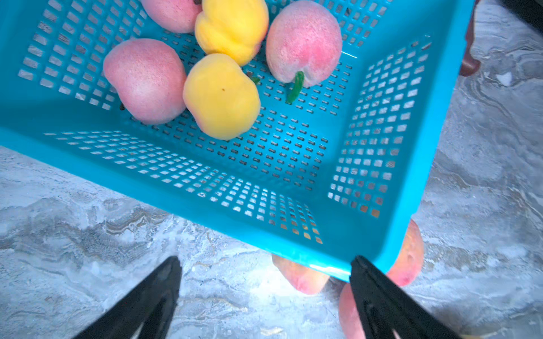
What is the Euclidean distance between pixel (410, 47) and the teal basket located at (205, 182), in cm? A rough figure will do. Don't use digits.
Twenty-four centimetres.
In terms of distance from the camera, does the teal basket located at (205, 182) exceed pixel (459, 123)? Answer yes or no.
No.
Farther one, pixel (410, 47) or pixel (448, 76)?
Pixel (410, 47).
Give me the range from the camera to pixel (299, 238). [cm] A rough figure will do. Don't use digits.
Fifteen centimetres.
